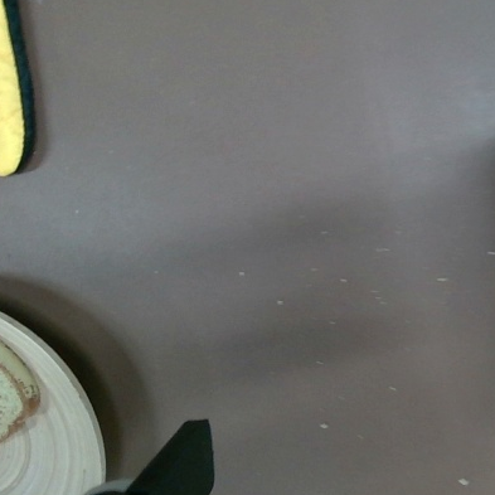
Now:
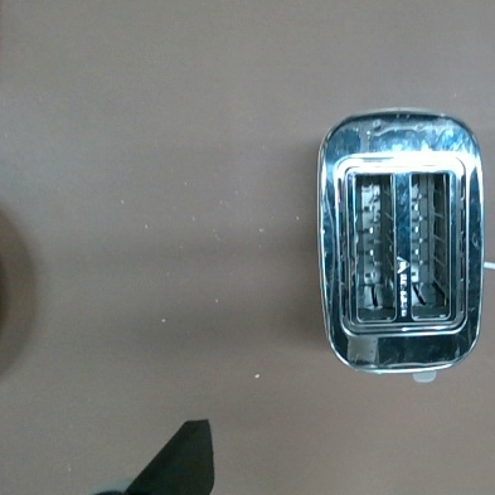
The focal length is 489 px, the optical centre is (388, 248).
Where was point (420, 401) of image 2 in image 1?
out of view
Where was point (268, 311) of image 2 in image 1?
[468, 392]
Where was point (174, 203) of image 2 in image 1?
[312, 263]
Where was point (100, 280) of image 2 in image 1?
[230, 384]
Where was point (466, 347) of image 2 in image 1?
out of view
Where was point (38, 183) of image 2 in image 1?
[128, 268]
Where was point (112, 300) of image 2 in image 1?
[251, 409]
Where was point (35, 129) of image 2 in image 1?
[111, 195]
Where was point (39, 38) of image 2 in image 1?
[94, 67]
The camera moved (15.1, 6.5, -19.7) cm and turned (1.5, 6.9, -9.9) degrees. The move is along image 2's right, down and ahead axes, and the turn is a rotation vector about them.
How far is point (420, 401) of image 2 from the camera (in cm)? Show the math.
Match in image 1: out of view, so can't triangulate
Depth by eye ≈ 66.6 cm
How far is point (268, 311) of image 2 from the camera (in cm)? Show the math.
Match in image 1: (468, 392)
Lens distortion: small
With the camera's turn undone = (468, 392) rotated by (-1.5, -6.9, 9.9) degrees = (382, 411)
Parallax in x = 382 − 268 = 114 px
Pixels from centre = 382 − 388 = -6 px
Depth = (focal length × move right − pixels from centre × move ahead) / parallax = (489 × 15.1 − (-6) × (-19.7)) / 114 = (7383.9 − 118.2) / 114 = 7265.7 / 114 = 63.7 cm
